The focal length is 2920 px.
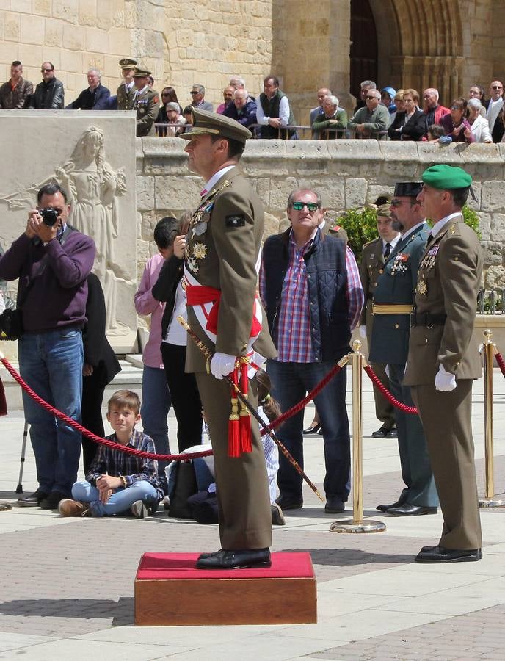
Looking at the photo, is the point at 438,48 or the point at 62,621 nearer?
the point at 62,621

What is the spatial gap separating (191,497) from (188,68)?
37895mm

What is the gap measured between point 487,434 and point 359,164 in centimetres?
2451

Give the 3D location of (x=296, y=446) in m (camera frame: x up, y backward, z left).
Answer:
(-0.68, -17.09, -0.26)

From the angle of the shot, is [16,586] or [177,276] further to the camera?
[177,276]

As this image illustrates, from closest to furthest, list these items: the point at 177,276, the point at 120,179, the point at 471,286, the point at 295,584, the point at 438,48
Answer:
the point at 295,584
the point at 471,286
the point at 177,276
the point at 120,179
the point at 438,48

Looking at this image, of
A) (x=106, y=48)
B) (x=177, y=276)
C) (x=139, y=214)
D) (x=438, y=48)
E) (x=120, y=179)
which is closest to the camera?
(x=177, y=276)

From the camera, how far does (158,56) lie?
49781mm

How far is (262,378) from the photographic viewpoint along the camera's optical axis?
51.2 ft

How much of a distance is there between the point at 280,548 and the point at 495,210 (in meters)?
30.4

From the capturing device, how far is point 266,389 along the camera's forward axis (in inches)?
614

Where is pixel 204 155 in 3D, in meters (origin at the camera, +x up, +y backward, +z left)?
(0.70, -11.75, 0.19)

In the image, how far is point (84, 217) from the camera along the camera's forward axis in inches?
1267

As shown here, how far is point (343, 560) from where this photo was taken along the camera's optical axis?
538 inches

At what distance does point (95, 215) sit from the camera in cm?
3228

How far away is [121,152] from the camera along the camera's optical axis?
31.9m

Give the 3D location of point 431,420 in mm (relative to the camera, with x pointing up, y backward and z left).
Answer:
(-406, -13187, -810)

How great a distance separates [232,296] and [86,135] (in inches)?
815

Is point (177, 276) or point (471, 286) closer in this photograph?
point (471, 286)

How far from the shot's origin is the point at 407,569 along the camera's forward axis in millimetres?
13094

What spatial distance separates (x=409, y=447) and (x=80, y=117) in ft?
52.1

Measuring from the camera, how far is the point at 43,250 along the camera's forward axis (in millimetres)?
16984

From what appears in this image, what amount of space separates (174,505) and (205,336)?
4835 mm
